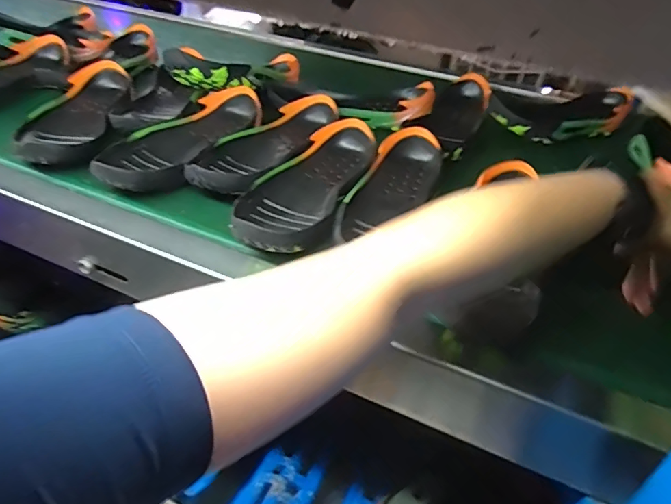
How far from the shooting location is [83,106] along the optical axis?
2.088ft

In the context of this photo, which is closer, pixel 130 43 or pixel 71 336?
pixel 71 336

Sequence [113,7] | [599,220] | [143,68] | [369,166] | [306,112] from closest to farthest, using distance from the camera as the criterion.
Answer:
1. [599,220]
2. [369,166]
3. [306,112]
4. [143,68]
5. [113,7]

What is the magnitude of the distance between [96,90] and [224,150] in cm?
25.6

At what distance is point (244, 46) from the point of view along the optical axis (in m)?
1.10

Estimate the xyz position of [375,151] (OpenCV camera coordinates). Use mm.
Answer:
(46, -116, 545)

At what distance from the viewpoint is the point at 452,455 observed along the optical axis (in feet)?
1.95

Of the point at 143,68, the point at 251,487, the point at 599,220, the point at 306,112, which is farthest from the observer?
the point at 143,68

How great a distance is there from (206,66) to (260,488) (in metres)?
0.59

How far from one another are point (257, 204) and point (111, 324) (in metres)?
0.29

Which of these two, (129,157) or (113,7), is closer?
(129,157)

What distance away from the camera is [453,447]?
23.36 inches

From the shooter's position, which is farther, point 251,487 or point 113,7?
point 113,7

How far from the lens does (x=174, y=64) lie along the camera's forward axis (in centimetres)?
60.0

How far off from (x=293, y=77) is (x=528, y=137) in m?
0.37

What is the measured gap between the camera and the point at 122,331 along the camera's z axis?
0.20 meters

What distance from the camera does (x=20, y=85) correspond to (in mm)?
667

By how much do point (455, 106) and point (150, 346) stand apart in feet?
2.09

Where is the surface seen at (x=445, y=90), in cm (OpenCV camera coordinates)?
(17.1, -25.1, 72.5)

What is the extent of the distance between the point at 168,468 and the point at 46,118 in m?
0.55

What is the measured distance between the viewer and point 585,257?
1.154 ft

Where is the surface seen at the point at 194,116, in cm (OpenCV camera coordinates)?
(-18.4, -17.7, 62.0)

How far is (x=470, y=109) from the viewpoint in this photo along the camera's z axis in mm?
729
